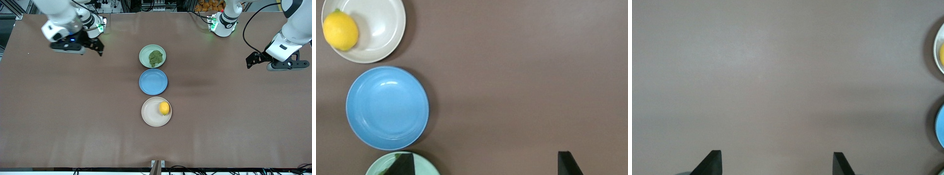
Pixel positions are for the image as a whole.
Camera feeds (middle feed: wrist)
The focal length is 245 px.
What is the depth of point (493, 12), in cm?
49.4
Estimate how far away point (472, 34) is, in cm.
50.0
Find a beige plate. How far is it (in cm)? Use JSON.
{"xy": [378, 9], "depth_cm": 49.5}
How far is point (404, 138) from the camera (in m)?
0.516
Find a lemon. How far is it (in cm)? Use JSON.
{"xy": [340, 31], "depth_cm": 46.7}
